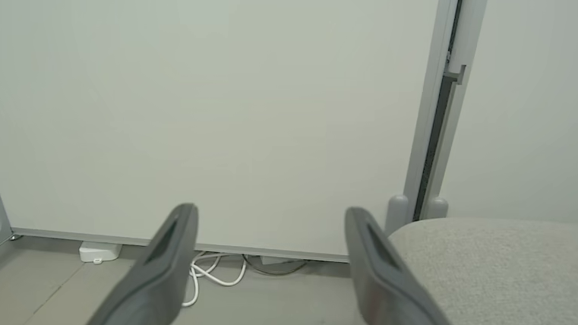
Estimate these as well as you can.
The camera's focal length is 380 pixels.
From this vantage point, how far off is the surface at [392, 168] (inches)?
29.5 in.

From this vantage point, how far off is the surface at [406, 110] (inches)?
27.8 in.

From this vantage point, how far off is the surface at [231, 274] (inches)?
34.2 in.

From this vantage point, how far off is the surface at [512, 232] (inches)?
17.0 in.

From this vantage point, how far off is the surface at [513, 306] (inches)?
12.2 in.

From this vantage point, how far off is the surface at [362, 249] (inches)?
3.5 in.

